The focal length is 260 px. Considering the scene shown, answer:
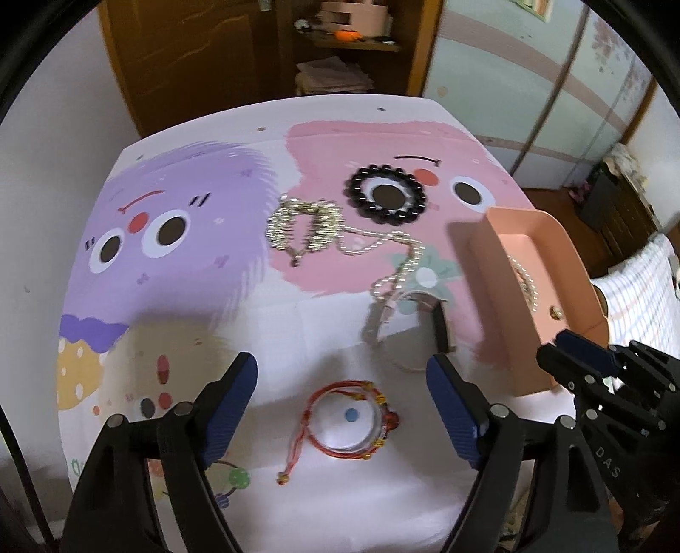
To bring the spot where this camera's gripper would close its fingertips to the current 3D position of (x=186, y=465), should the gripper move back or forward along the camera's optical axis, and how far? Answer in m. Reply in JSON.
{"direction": "back", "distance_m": 0.081}

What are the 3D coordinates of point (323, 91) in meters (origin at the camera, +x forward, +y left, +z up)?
(0.839, 0.061, 0.797)

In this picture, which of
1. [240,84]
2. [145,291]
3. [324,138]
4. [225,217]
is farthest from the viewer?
[240,84]

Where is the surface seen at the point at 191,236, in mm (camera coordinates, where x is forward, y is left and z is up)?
(237, 153, 54)

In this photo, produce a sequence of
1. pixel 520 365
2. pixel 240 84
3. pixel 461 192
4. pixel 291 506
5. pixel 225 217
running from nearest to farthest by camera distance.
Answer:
pixel 291 506, pixel 520 365, pixel 225 217, pixel 461 192, pixel 240 84

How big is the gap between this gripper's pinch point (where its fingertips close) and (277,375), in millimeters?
76

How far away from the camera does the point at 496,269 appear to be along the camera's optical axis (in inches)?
8.12

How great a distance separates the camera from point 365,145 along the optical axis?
0.32 metres

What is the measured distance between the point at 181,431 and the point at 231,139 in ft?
1.27

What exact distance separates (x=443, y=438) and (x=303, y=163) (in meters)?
0.32

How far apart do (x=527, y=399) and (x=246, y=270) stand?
0.28m

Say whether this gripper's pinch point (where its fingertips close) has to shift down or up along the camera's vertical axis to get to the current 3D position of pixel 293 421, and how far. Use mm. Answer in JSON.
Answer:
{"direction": "down", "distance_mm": 60}

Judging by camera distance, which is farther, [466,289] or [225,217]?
[225,217]

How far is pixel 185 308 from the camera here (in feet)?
0.67

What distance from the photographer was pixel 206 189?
10.58 inches

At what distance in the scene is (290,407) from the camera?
174 millimetres

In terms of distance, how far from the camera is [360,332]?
202 mm

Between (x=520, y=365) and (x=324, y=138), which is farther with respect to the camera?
(x=324, y=138)

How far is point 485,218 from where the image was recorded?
0.21m

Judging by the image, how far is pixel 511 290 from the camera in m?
0.19

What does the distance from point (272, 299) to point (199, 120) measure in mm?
401

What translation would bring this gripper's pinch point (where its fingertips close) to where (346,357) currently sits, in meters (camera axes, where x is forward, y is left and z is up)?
(0.063, -0.006, -0.017)

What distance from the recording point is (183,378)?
17.6 cm

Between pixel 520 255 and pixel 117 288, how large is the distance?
1.477 feet

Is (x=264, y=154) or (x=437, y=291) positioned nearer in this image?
(x=437, y=291)

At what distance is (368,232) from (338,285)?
0.203 feet

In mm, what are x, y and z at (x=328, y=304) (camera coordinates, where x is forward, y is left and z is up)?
(212, 8, -13)
